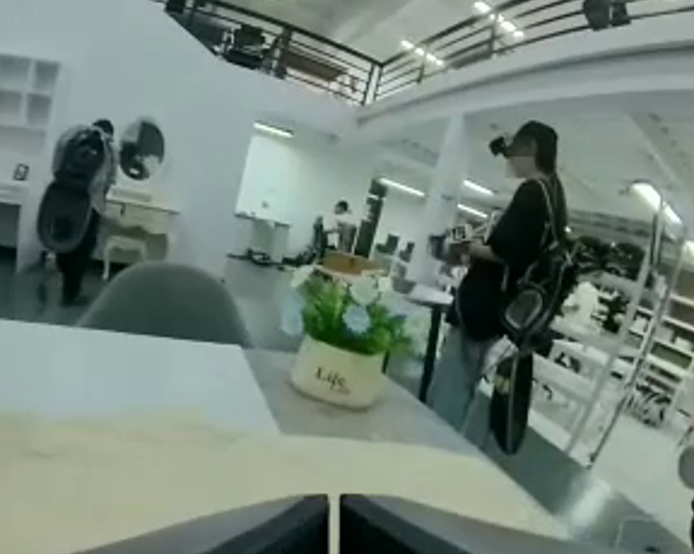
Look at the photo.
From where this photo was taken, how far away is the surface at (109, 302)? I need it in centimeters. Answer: Approximately 68.7cm.
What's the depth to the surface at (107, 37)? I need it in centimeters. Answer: Its depth is about 281.5cm.
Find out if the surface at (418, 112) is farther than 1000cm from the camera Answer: no
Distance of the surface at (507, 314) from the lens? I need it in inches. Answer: 53.1in.
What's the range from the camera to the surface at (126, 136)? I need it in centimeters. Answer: Close to 313.6cm.
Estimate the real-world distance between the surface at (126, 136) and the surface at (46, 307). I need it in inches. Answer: It comes to 75.0in.
